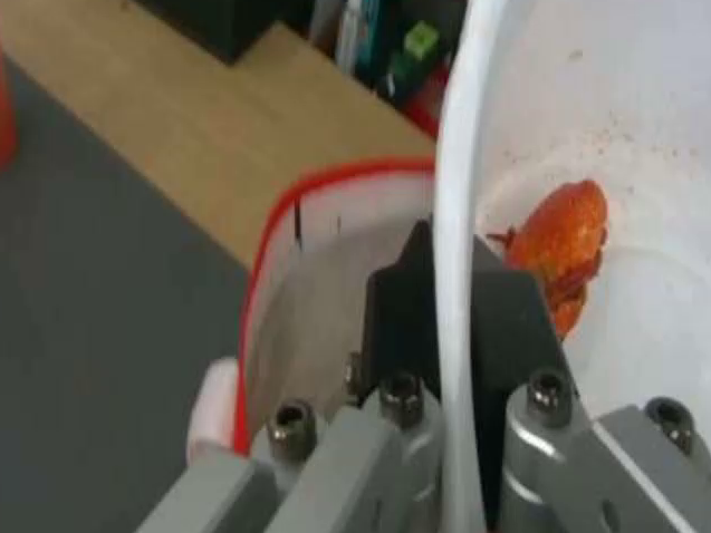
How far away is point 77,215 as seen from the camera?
0.51 m

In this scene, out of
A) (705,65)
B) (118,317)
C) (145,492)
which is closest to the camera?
(705,65)

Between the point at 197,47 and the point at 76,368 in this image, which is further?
the point at 197,47

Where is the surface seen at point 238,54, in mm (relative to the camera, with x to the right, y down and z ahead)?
(-138, -190, 654)

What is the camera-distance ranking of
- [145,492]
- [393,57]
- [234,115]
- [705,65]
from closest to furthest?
[705,65]
[145,492]
[234,115]
[393,57]

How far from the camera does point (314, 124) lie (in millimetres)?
635

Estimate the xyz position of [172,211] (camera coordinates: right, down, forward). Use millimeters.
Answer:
(-174, -40, 533)

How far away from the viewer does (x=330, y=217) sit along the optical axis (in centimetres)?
21.8

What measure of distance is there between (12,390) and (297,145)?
31.9 cm

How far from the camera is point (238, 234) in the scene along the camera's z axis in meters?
0.54

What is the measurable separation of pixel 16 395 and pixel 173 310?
0.398 ft

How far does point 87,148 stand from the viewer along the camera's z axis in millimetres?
546

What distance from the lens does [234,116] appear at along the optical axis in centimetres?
61.4

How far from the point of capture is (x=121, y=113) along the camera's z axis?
1.900 ft

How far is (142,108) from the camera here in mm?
589

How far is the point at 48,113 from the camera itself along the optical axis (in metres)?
0.56

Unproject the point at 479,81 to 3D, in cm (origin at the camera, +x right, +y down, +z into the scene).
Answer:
(2.6, -2.9, 11.2)

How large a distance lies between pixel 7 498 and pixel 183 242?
0.670 feet

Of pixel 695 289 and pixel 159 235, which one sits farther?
pixel 159 235

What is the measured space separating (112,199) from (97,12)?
0.22m

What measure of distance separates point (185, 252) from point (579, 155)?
402mm

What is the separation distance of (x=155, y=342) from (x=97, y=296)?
0.06 metres
